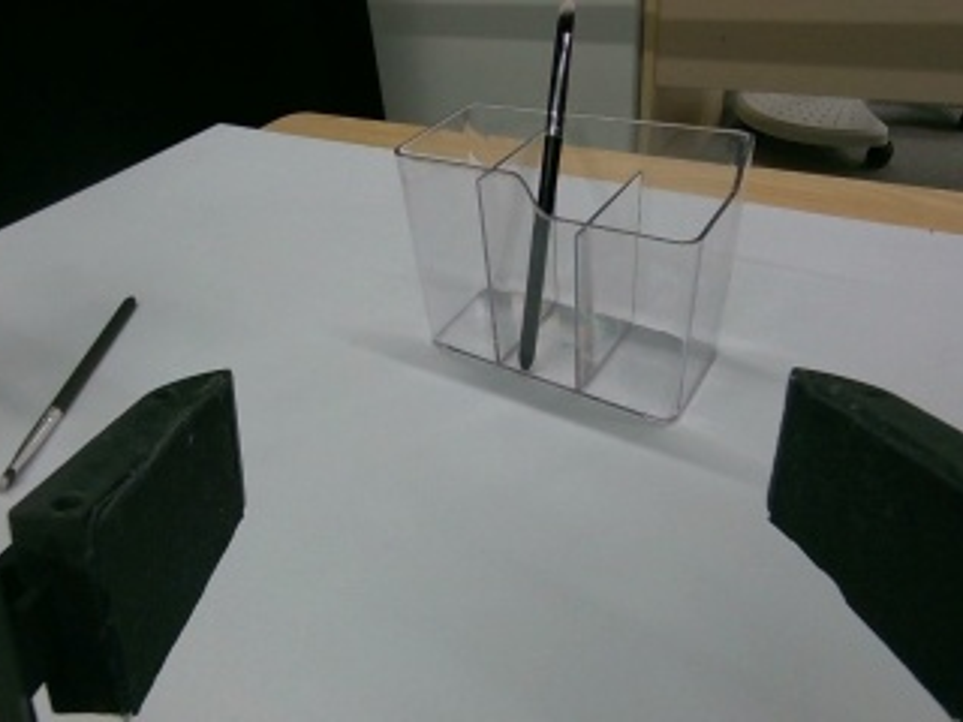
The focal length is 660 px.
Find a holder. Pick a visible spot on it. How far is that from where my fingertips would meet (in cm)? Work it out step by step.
Where the fingertips would meet: pixel (498, 398), depth ≈ 11.2 cm
Holder: pixel (645, 218), depth ≈ 27.9 cm
Ahead = object depth - fingertip depth = 27.9 - 11.2 = 16.7 cm
Right of the fingertips ≈ 7.6 cm
Down from the fingertips ≈ -6.7 cm
Distance = sqrt(ahead^2 + right^2 + down^2) = sqrt(16.7^2 + 7.6^2 + (-6.7)^2) = 19.5 cm
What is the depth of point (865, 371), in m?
0.276
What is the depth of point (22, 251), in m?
0.484
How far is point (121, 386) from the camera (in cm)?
34.0
